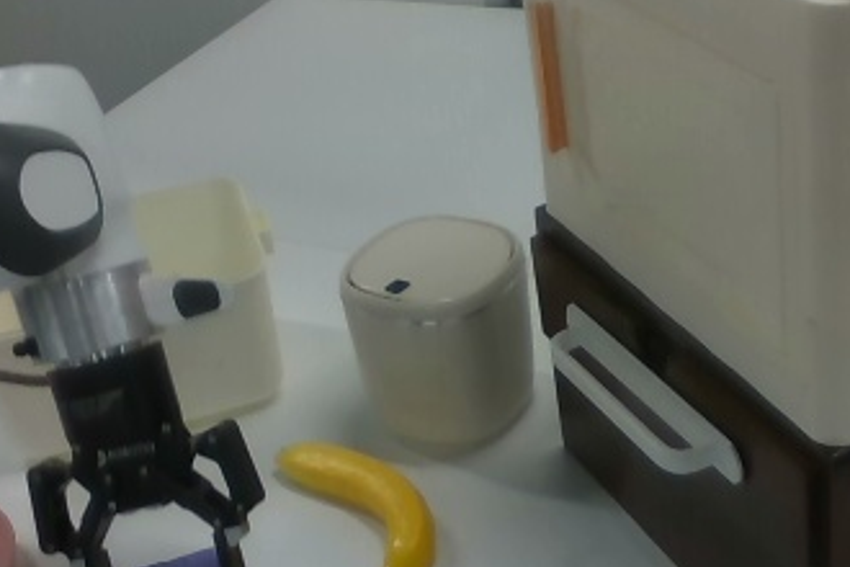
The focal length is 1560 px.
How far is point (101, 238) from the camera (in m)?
0.959
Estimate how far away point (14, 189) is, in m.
0.863
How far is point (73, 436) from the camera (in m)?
0.981
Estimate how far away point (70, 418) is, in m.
0.978
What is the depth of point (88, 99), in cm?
97.1
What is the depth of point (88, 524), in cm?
100.8
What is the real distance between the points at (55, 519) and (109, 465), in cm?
5.5
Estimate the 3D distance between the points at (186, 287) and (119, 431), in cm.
10.1
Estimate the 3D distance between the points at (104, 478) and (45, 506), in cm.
5.2
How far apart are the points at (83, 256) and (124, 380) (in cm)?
8.1
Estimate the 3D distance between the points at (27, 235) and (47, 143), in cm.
6.0
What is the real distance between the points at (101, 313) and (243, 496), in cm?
14.4
